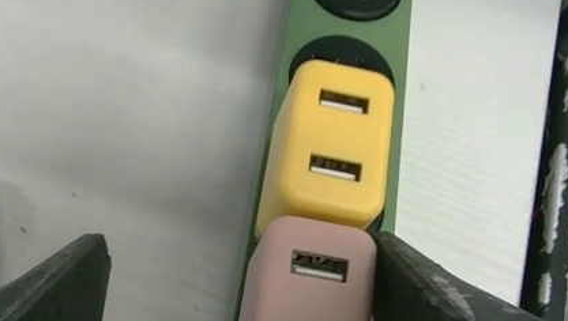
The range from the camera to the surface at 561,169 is 239 millimeters.
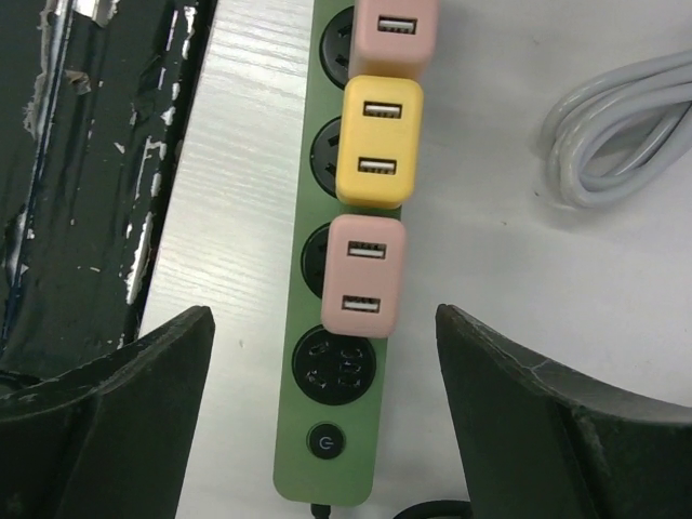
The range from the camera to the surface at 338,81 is 193 millimeters.
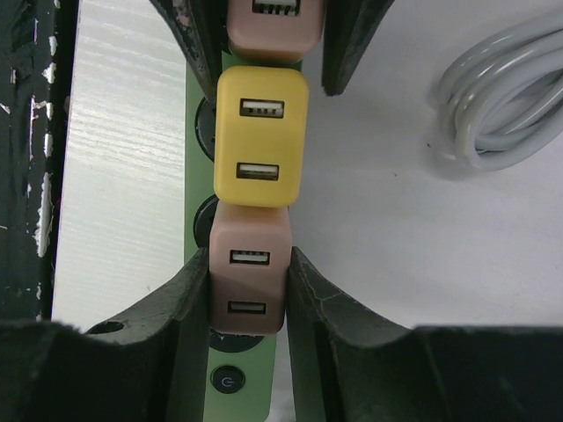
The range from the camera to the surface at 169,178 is 187 millimeters.
